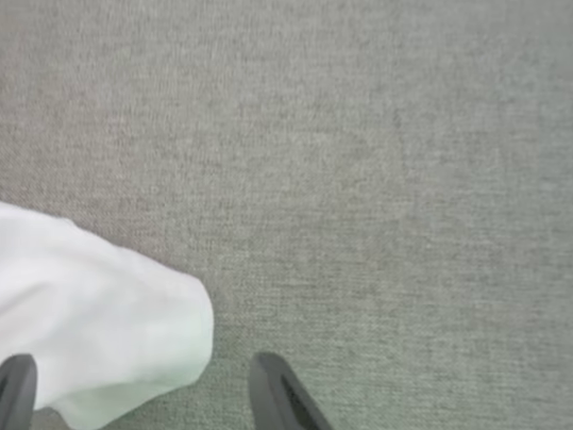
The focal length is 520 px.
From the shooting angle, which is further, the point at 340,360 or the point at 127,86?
the point at 127,86

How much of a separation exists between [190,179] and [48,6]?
4.22 inches

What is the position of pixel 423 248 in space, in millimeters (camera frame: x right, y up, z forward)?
(39, -11, 173)

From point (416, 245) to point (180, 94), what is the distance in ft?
0.308

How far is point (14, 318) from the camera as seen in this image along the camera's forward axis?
0.359 ft

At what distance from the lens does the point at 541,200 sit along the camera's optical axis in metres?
0.186

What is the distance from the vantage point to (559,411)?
0.154 meters

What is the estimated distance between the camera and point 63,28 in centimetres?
21.0

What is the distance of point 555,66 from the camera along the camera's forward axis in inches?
8.53

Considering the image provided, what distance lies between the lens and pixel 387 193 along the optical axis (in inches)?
7.14

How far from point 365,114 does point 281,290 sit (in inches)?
2.74

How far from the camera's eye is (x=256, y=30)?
0.214m

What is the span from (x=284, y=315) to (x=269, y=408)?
6.5cm

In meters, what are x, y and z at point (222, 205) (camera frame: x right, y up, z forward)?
(-0.020, 0.003, 0.173)

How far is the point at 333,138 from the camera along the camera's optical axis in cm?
19.0

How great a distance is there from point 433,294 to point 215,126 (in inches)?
3.45

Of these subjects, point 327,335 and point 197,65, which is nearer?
point 327,335

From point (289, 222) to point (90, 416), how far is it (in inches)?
3.32

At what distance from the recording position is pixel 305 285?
0.532 feet

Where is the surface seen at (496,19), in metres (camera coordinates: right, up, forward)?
(0.070, 0.066, 0.226)
